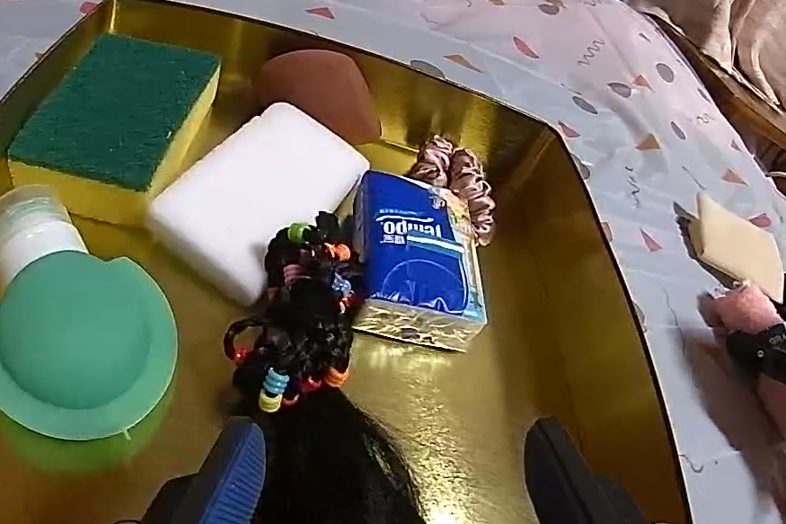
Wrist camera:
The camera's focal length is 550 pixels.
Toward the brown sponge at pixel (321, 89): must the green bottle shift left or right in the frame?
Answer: Right
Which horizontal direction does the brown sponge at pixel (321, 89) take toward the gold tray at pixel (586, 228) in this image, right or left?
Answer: Right
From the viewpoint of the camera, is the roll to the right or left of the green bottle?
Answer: Right
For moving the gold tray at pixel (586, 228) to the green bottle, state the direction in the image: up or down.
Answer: Down
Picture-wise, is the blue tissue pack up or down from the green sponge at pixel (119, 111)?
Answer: Down
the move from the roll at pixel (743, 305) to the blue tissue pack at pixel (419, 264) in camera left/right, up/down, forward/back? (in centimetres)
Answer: Left: 25.6cm, up: 2.5cm and back: 13.7cm
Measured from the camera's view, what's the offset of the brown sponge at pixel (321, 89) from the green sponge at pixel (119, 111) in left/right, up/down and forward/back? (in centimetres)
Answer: Right: 8.3cm, up: 2.3cm and forward: 5.4cm
